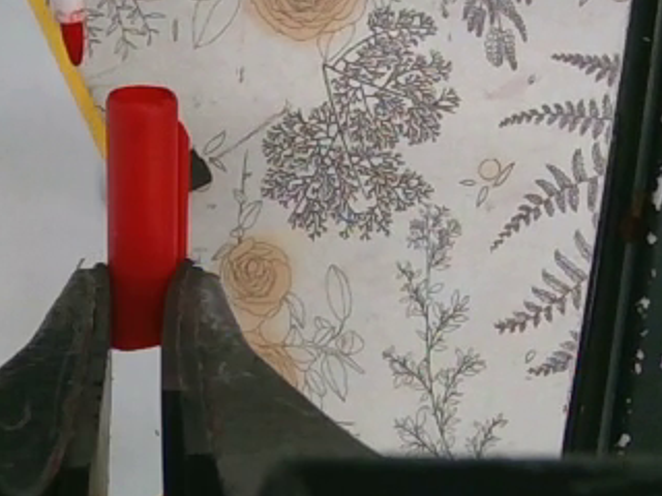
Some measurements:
| the spot at pixel (17, 174) z-depth | 26 cm. |
| the spot at pixel (476, 286) depth from viewpoint | 33 cm. |
| viewer distance to the spot at pixel (195, 160) | 30 cm. |
| sensor-to-spot at pixel (249, 220) distance | 32 cm. |
| viewer distance to the spot at pixel (505, 325) | 33 cm. |
| line length the spot at pixel (547, 32) to the spot at pixel (17, 174) | 18 cm. |
| lens-to-spot at pixel (600, 296) distance | 33 cm. |
